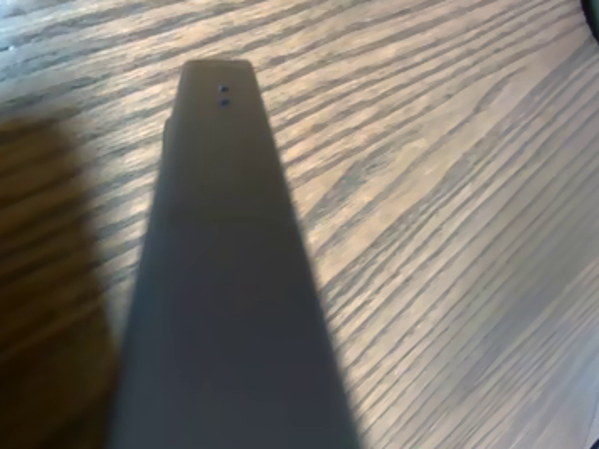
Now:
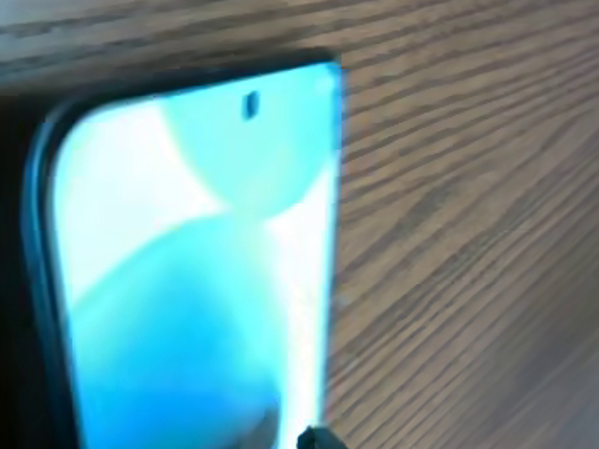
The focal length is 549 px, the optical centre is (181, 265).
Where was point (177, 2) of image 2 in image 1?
[34, 4]
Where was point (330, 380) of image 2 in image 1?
hidden
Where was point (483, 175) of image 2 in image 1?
[411, 143]
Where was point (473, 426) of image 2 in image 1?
[442, 394]
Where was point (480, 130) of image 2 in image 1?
[400, 99]
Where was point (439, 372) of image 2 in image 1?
[395, 344]
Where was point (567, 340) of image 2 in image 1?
[536, 299]
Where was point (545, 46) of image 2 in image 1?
[460, 8]
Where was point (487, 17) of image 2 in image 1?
out of view
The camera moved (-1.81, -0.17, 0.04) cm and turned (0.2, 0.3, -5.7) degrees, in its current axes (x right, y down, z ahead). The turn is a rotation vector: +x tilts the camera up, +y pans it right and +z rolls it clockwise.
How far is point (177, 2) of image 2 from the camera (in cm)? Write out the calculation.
Same point in image 1: (34, 4)
Lens distortion: small
With the camera's turn undone = (34, 4) rotated by (-0.2, -0.3, 5.7) degrees = (58, -7)
Shift in x = 58 - 177 = -119 px
Pixels from centre = 58 - 181 = -123 px
Depth = (focal length × move right - pixels from centre × move ahead) / shift = (549 × (-1.81) - (-123) × 0.04) / (-119) = (-993.69 - (-4.92)) / (-119) = -988.77 / (-119) = 8.3 cm
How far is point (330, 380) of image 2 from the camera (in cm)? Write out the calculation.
Same point in image 1: hidden, so can't triangulate
Estimated depth ≈ 13.8 cm
